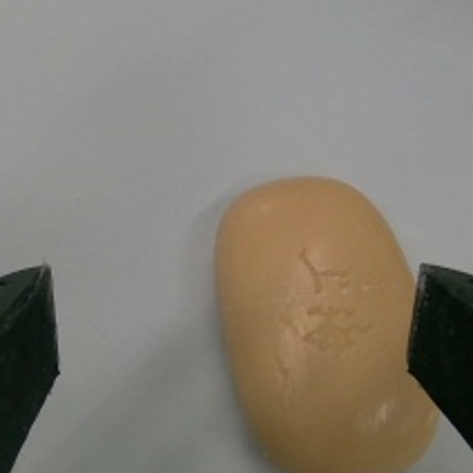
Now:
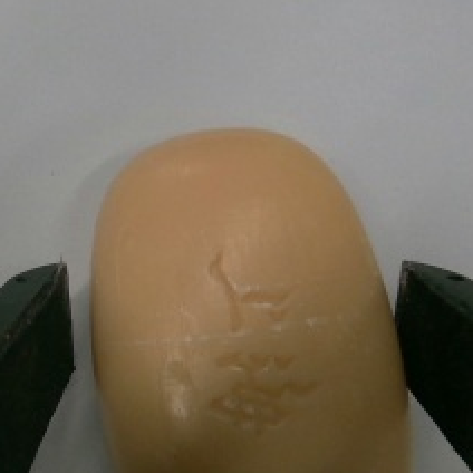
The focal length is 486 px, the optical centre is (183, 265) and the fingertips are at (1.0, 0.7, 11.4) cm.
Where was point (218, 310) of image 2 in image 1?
[306, 281]
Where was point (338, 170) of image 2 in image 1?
[373, 205]
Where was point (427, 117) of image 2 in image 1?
[435, 170]
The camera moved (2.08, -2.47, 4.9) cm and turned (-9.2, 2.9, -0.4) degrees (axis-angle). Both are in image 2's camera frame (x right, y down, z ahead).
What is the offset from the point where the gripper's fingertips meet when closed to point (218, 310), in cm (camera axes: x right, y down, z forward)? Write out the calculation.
In image 1: (306, 281)
Lens distortion: small
Without the rotation = (306, 281) rotated by (9.2, -2.9, 0.4) degrees = (281, 204)
Shift in y = 204 - 310 = -106 px
Pixels from centre = 204 - 265 = -61 px
Depth = (focal length * move down - pixels from centre * move ahead) / shift = (486 * (-2.47) - (-61) * 4.9) / (-106) = (-1200.42 - (-298.9)) / (-106) = -901.52 / (-106) = 8.5 cm
Right of the camera = (x - centre x) * depth / focal length = (218 - 183) * 8.5 / 486 = 0.6 cm
Down from the camera = (y - centre y) * depth / focal length = (310 - 265) * 8.5 / 486 = 0.8 cm
Offset = (right, down, depth) - fingertips = (0.6, 0.8, 8.5) - (1.0, 0.7, 11.4) = (-0.4, 0.1, -2.9) cm
Between the fingers? maybe
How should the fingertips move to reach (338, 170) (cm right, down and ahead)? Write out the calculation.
In image 1: (373, 205)
Lens distortion: small
Without the rotation = (373, 205) rotated by (9.2, -2.9, 0.4) degrees = (352, 127)
Shift in y = 127 - 170 = -43 px
Pixels from centre = 127 - 265 = -138 px
Depth = (focal length * move down - pixels from centre * move ahead) / shift = (486 * (-2.47) - (-138) * 4.9) / (-43) = (-1200.42 - (-676.2)) / (-43) = -524.22 / (-43) = 12.2 cm
Right of the camera = (x - centre x) * depth / focal length = (338 - 183) * 12.2 / 486 = 3.9 cm
Down from the camera = (y - centre y) * depth / focal length = (170 - 265) * 12.2 / 486 = -2.4 cm
Offset = (right, down, depth) - fingertips = (3.9, -2.4, 12.2) - (1.0, 0.7, 11.4) = (2.9, -3.1, 0.8) cm
Between the fingers? no
